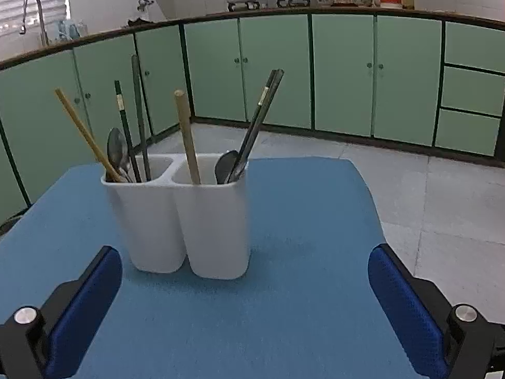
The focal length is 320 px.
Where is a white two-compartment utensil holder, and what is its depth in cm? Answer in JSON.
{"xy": [211, 211], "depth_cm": 29.6}
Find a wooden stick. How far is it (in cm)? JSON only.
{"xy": [113, 175], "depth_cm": 32.6}
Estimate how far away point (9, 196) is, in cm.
124.7
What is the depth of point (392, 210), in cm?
121.6
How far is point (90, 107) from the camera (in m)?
1.575
